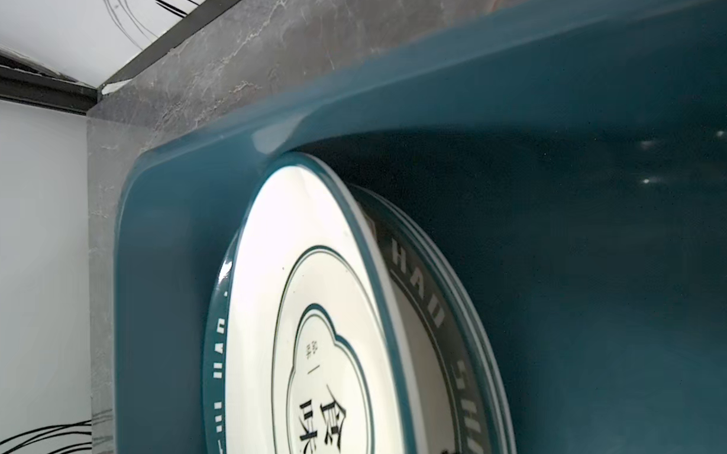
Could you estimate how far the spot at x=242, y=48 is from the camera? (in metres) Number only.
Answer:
0.290
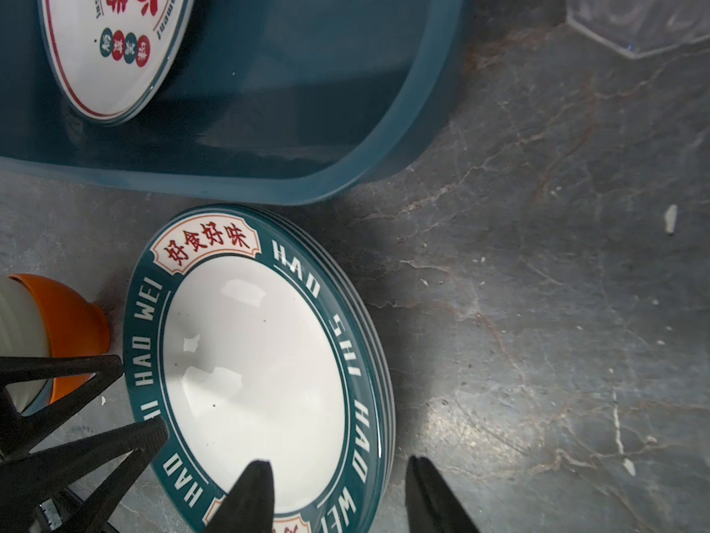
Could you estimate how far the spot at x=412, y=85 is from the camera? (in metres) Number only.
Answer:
0.092
